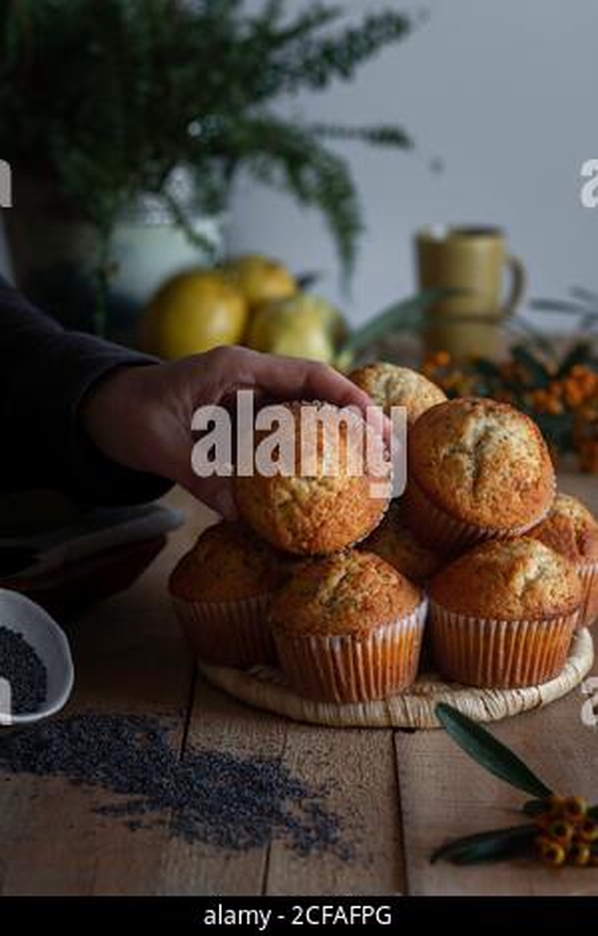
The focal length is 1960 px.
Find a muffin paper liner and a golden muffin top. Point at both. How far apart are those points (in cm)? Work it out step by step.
Muffin paper liner: at (353, 662), depth ~ 85.2 cm
Golden muffin top: at (317, 484), depth ~ 85.0 cm
Offset across the image ~ 7.9 cm
Depth offset = 85.2 - 85.0 = 0.2 cm
Straight-line distance = sqrt(offset across the image**2 + depth offset**2) = sqrt(7.9**2 + 0.2**2) = 7.9 cm
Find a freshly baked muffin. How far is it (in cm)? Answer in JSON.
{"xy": [475, 474], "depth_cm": 87.1}
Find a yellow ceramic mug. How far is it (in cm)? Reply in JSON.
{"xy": [471, 285], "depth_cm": 152.8}
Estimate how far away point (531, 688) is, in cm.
87.5
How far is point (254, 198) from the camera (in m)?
1.721
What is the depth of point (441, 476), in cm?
87.4
